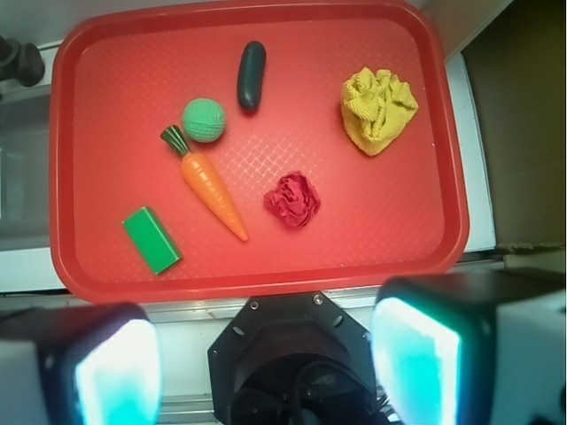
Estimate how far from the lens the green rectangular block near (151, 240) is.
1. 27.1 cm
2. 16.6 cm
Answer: 1. 27.1 cm
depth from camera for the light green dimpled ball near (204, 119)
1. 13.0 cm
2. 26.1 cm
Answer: 2. 26.1 cm
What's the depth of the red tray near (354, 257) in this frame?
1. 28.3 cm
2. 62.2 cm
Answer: 1. 28.3 cm
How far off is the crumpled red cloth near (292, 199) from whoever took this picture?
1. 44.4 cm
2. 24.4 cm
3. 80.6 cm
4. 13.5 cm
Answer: 2. 24.4 cm
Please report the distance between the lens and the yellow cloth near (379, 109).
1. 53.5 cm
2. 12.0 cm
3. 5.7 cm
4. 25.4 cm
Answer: 4. 25.4 cm
